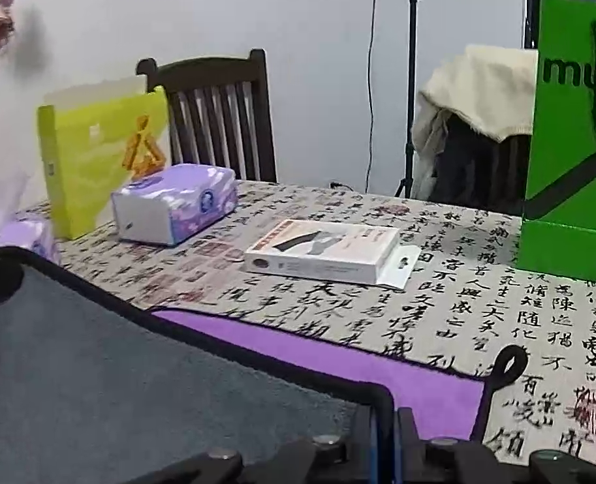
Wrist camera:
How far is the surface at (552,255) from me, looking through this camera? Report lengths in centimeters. 42.4 centimeters.
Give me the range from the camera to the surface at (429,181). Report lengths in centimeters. 134.4 centimeters.
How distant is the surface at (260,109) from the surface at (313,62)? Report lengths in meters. 0.338 meters.
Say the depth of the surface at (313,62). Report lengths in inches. 59.4 inches.
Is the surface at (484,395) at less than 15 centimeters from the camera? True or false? False.
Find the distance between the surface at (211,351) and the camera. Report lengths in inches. 6.9 inches.
